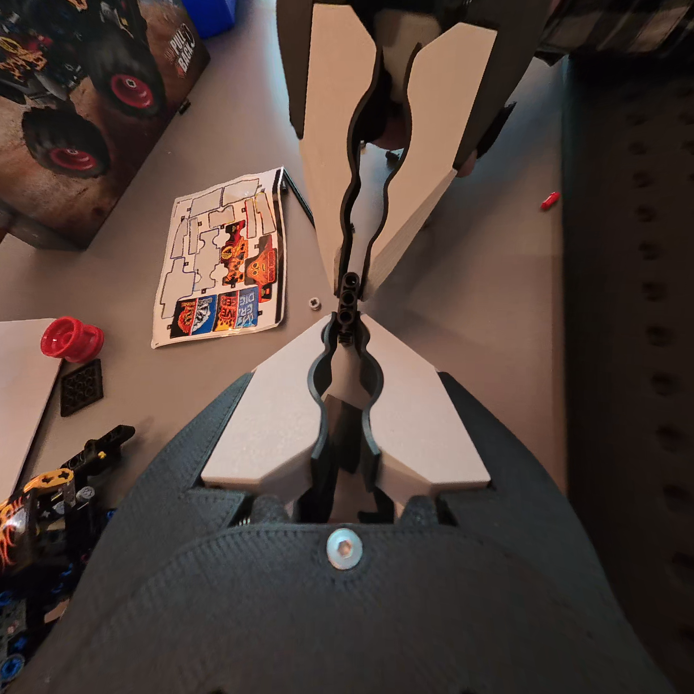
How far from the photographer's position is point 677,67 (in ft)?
0.55

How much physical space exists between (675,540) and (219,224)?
12.12 inches

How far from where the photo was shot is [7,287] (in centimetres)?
27.1

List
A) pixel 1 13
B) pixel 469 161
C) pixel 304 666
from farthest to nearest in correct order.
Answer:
pixel 1 13, pixel 469 161, pixel 304 666

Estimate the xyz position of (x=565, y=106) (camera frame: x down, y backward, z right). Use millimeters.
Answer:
(-160, -194, 145)

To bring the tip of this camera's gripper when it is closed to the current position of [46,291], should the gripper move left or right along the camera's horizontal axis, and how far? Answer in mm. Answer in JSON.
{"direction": "left", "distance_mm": 266}

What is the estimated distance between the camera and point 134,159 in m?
0.28

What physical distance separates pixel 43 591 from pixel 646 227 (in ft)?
1.07

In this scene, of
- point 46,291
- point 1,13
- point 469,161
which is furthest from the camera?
point 46,291

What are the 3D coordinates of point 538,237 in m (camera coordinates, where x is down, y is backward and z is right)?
(-0.066, -0.175, 0.115)

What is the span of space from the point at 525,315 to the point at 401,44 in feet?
0.45

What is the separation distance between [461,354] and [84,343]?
0.26m

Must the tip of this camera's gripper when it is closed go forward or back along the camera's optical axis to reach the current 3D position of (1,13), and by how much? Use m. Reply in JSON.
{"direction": "forward", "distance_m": 0.038}

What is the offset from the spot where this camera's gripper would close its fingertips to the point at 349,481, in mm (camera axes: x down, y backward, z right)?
(86, -1, 1)

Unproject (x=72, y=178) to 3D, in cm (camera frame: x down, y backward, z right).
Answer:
(-14.1, -24.3, -22.9)

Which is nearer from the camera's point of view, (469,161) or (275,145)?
(469,161)

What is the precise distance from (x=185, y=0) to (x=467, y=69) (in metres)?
0.41

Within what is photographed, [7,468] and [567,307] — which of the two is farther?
[7,468]

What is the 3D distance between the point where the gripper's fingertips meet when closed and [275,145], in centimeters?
20.2

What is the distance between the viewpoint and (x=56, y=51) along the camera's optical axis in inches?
8.52

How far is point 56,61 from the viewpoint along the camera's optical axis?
0.714 feet

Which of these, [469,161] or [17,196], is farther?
[17,196]

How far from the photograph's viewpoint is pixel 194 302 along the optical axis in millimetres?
215

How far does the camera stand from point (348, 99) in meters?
0.11

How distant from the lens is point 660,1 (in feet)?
0.46

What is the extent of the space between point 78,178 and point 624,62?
1.322 feet

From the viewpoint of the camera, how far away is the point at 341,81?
10.7 centimetres
